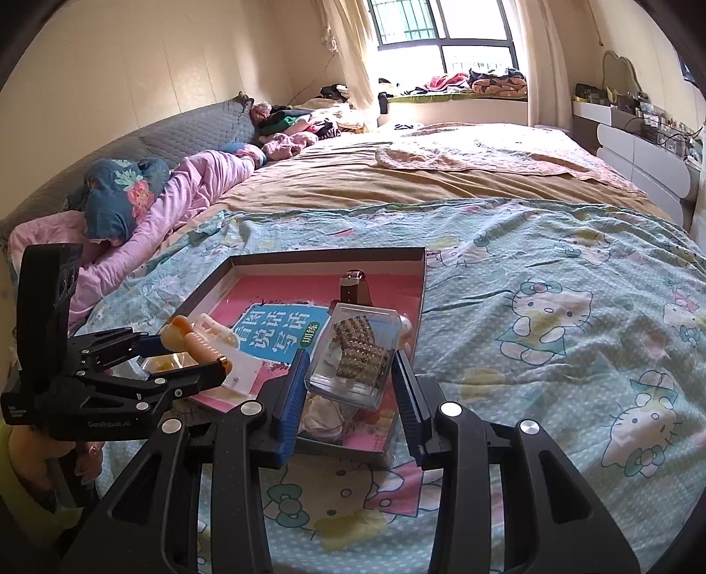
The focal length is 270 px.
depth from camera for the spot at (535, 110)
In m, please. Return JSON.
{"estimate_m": 1.59}

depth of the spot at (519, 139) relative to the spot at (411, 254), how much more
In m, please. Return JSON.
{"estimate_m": 0.55}

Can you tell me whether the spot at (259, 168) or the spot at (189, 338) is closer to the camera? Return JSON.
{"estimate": "spot at (189, 338)"}

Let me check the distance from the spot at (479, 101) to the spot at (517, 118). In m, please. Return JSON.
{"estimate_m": 0.40}

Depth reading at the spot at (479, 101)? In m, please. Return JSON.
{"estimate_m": 1.90}

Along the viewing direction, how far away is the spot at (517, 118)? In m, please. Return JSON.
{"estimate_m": 1.80}

